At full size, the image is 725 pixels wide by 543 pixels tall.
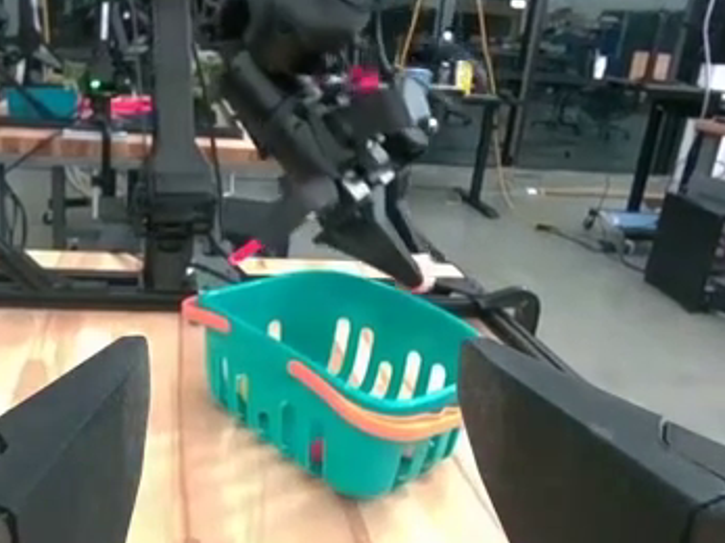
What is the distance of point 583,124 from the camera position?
532.1 centimetres

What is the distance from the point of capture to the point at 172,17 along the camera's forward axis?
66.0 centimetres

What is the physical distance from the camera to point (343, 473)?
46.1 centimetres

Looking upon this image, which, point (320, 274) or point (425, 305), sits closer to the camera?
point (425, 305)

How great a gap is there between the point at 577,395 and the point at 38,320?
2.230ft

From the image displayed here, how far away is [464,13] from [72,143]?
379.4cm

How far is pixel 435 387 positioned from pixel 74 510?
50.1 cm

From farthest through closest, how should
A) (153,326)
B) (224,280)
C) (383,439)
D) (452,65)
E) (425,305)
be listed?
(452,65) > (224,280) > (153,326) > (425,305) > (383,439)

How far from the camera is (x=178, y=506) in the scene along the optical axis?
44.6cm

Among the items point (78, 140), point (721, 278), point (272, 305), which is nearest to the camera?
point (272, 305)

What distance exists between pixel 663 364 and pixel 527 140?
2698mm

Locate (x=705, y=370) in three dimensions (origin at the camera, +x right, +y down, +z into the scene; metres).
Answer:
(1.357, 0.396, 2.952)

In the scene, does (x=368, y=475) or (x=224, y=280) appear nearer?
(x=368, y=475)

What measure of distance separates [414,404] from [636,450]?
37.0 cm

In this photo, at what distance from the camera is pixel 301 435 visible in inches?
18.72

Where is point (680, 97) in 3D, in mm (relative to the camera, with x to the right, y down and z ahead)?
(1703, -953, 3926)

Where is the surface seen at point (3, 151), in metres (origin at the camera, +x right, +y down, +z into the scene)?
(-0.896, -0.300, 1.571)

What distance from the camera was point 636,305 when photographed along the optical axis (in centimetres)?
354.6

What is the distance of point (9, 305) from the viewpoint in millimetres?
683

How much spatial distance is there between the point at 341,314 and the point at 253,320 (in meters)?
0.080

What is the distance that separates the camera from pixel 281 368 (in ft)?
1.549

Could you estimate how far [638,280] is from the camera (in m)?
3.948
